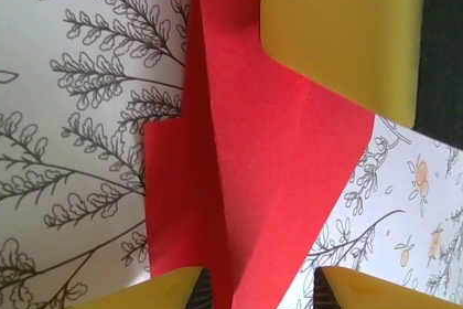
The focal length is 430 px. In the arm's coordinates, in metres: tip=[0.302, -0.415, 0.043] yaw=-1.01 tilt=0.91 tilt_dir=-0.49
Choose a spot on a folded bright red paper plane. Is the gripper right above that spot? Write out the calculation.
Folded bright red paper plane: pixel (262, 182)
Going straight down, the gripper lands at: (192, 259)
Error right in the image ≈ 0.021 m
Error up in the image ≈ 0.017 m
Image right, in the arm's axes = (cos(yaw), sin(yaw)) = (cos(-1.01), sin(-1.01)) = (0.532, -0.847)
Image up, in the arm's axes = (-sin(yaw), cos(yaw)) = (0.847, 0.532)
Move = error right × image right + error up × image up = 0.021 × (0.532, -0.847) + 0.017 × (0.847, 0.532) = (0.026, -0.009) m
Target = tip + move = (0.302, -0.415) + (0.026, -0.009) = (0.328, -0.424) m
Distance to move = √(0.026² + (-0.009)²) = 0.028 m
Lined up (within 0.02 m)? 0.028 ≥ 0.02, so no
